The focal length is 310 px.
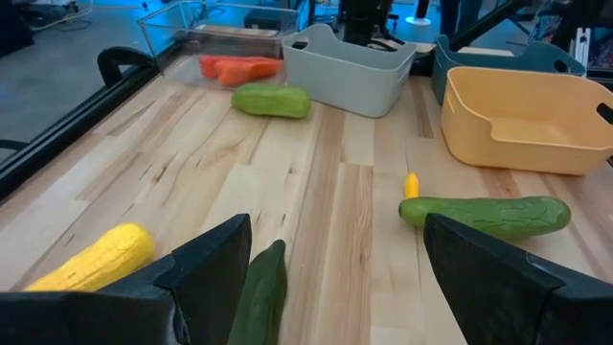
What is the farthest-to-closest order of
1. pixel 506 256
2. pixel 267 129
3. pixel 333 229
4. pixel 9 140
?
pixel 9 140, pixel 267 129, pixel 333 229, pixel 506 256

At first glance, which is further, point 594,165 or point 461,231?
point 594,165

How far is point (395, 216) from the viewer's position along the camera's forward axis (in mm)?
338

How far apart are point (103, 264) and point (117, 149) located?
214 mm

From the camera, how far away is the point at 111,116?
1.526ft

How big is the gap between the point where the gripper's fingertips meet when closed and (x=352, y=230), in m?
0.219

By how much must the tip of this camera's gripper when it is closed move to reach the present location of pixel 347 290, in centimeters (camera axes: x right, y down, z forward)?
(2.3, 8.2, 16.3)

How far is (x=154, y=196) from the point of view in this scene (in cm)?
34.8

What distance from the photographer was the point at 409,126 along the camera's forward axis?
18.54 inches

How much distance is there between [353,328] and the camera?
0.816 ft

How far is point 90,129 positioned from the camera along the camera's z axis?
0.438 meters

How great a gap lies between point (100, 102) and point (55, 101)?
221.1 cm

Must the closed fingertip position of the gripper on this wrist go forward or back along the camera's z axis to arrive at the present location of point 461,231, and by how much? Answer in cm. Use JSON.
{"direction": "back", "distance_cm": 2.2}

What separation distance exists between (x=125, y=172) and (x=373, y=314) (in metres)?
0.325

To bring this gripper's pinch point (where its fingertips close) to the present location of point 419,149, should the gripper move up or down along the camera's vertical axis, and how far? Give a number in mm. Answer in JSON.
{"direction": "up", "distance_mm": 55}

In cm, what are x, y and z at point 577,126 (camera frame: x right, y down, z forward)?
(37.8, -6.9, 43.4)

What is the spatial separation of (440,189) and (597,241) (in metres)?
0.160

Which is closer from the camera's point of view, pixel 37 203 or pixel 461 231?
pixel 461 231

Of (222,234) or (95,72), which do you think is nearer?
(222,234)

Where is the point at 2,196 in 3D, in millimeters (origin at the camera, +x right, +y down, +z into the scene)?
(-337, 23, 337)

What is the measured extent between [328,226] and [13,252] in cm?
30.0

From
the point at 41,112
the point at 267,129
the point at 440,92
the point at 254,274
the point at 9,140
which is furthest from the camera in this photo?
the point at 41,112

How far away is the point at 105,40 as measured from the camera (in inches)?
115.60

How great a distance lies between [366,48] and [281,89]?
200mm

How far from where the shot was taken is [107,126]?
44.6 cm

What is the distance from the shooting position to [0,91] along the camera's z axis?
7.154ft

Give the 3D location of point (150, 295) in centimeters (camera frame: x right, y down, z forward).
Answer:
(-2.9, 2.2, 5.6)
